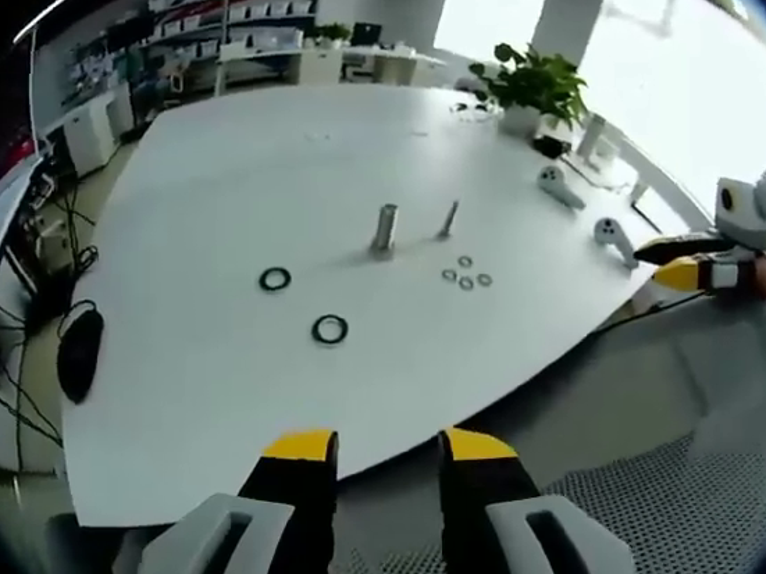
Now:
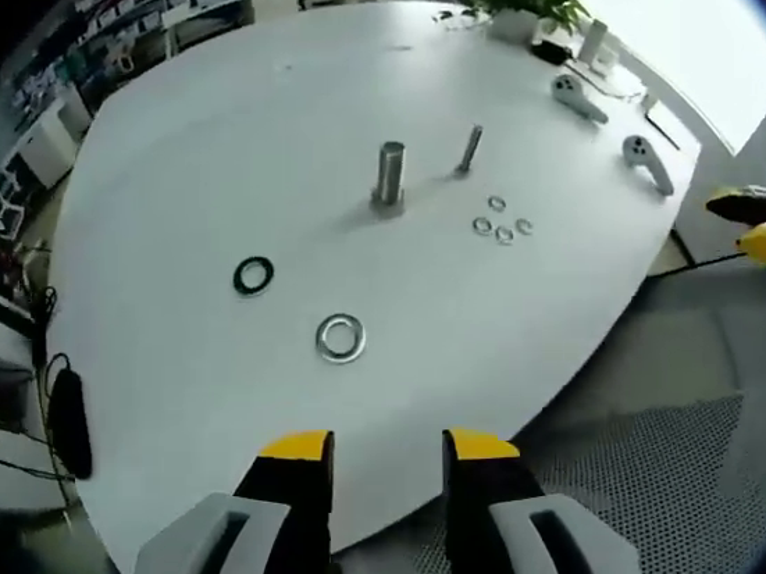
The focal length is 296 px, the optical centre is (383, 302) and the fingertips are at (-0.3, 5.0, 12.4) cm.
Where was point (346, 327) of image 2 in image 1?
[336, 324]
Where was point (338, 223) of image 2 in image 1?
[343, 257]
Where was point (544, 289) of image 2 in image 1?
[493, 325]
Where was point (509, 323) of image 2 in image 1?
[460, 344]
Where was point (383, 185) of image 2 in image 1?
[379, 235]
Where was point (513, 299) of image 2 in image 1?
[466, 328]
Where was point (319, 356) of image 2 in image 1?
[313, 340]
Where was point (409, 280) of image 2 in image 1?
[388, 303]
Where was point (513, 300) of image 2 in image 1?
[466, 329]
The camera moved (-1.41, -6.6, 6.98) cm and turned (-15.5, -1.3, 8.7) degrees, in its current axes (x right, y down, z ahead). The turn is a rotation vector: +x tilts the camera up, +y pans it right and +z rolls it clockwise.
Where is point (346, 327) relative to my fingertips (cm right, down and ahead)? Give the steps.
Match in image 1: (336, 324)
Lens distortion: small
Without the rotation = (336, 324) rotated by (15.5, 1.3, -8.7) degrees = (340, 250)
Disparity in y = 250 - 327 = -77 px
Pixels from centre = 250 - 302 = -52 px
Depth = (focal length * move down - pixels from centre * move ahead) / disparity = (296 * (-6.6) - (-52) * 6.98) / (-77) = (-1953.6 - (-362.96)) / (-77) = -1590.64 / (-77) = 20.7 cm
Right of the camera = (x - centre x) * depth / focal length = (346 - 383) * 20.7 / 296 = -2.6 cm
Down from the camera = (y - centre y) * depth / focal length = (327 - 302) * 20.7 / 296 = 1.7 cm
Offset = (right, down, depth) - fingertips = (-2.6, 1.7, 20.7) - (-0.3, 5.0, 12.4) = (-2.3, -3.3, 8.3) cm
Between the fingers? no
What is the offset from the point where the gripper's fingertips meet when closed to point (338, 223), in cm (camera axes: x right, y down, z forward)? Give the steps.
Match in image 1: (343, 257)
Lens distortion: small
Without the rotation = (343, 257) rotated by (15.5, 1.3, -8.7) degrees = (334, 177)
Disparity in y = 177 - 223 = -46 px
Pixels from centre = 177 - 302 = -125 px
Depth = (focal length * move down - pixels from centre * move ahead) / disparity = (296 * (-6.6) - (-125) * 6.98) / (-46) = (-1953.6 - (-872.5)) / (-46) = -1081.1 / (-46) = 23.5 cm
Right of the camera ≈ -3.7 cm
Down from the camera ≈ -6.5 cm
Offset = (right, down, depth) - fingertips = (-3.7, -6.5, 23.5) - (-0.3, 5.0, 12.4) = (-3.4, -11.5, 11.1) cm
Between the fingers? no
